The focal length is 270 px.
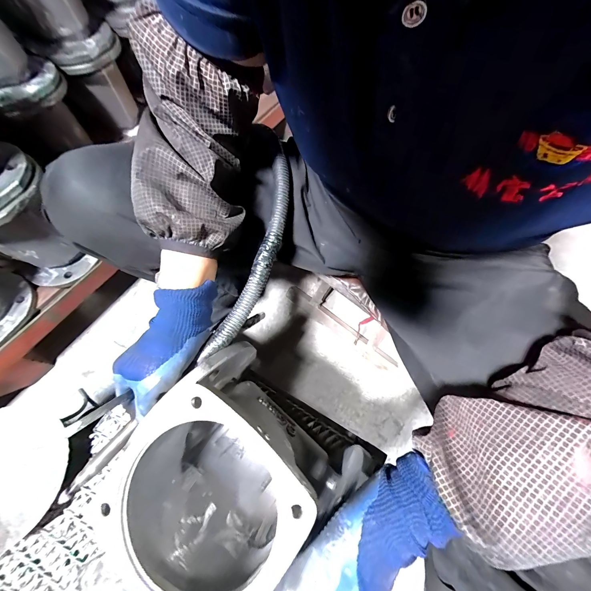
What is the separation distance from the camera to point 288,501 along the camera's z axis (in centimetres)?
20.8

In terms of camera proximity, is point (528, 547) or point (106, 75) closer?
point (528, 547)

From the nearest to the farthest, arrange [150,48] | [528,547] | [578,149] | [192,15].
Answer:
[578,149], [528,547], [192,15], [150,48]

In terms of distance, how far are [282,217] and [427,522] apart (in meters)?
0.300

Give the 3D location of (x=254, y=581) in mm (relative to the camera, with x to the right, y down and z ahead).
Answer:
(-30, 213, 202)

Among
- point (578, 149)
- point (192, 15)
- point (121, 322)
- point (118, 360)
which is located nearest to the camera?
point (578, 149)

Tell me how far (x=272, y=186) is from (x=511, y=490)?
1.157 feet

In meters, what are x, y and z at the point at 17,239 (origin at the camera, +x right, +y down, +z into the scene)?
(-0.504, -0.102, 0.492)

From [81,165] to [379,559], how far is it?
412 mm

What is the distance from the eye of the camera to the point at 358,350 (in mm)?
643

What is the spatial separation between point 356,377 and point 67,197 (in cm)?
59.0

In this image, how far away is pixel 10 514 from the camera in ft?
1.074

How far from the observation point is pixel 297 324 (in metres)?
0.674

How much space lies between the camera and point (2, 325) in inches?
21.13

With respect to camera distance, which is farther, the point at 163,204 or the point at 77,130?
the point at 77,130

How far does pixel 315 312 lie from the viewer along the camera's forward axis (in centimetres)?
67.4

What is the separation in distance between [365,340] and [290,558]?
0.480m

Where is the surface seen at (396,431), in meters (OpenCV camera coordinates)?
(0.217, 0.293, 0.583)

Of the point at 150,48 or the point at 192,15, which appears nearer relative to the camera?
the point at 192,15

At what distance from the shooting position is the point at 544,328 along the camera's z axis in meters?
0.258

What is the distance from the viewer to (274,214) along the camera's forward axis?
0.322m

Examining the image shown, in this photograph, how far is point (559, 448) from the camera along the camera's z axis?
6.49 inches
